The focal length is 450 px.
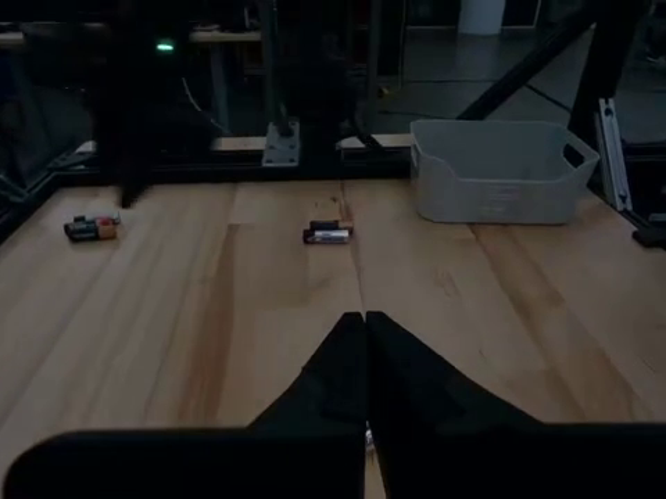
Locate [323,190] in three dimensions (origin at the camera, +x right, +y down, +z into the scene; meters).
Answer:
(-0.012, -0.078, 0.599)

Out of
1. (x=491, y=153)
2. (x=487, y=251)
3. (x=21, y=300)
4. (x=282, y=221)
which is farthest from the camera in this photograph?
(x=491, y=153)

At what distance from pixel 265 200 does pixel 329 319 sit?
0.24 metres

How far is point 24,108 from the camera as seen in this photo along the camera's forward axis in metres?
2.83

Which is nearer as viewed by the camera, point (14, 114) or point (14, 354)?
point (14, 354)

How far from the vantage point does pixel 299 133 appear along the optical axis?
685 mm

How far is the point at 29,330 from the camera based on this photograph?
37.1cm

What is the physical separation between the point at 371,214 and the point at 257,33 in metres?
2.27

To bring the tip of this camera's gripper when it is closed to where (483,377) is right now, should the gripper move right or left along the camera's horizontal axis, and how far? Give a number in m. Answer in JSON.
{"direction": "right", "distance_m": 0.103}

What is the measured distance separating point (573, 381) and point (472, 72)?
14.733ft

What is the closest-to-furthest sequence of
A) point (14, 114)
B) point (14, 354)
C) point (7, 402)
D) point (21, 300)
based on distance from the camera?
1. point (7, 402)
2. point (14, 354)
3. point (21, 300)
4. point (14, 114)

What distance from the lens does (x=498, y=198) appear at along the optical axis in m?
0.50

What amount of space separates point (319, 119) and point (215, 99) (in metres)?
2.55

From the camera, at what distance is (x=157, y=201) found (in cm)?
57.4

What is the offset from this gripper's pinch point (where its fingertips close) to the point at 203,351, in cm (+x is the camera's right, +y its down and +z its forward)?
(-11.1, 6.1, 24.4)

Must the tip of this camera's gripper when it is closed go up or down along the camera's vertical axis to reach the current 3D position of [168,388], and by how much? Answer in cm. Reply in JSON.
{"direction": "down", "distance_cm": 8.1}

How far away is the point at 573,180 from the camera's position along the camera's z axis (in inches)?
19.09

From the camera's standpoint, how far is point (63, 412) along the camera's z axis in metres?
0.30

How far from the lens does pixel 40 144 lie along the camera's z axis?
2915 mm

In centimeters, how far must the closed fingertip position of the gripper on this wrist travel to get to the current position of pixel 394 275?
33.5

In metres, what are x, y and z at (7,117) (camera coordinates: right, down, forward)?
(-2.045, -0.833, 2.763)

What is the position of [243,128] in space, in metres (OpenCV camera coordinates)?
(-0.589, -0.796, 2.941)

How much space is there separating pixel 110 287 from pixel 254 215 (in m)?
0.18

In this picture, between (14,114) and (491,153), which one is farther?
(14,114)

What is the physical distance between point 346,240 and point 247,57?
276.1 centimetres

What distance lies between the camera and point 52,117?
3195mm

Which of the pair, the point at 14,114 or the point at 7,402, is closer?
the point at 7,402
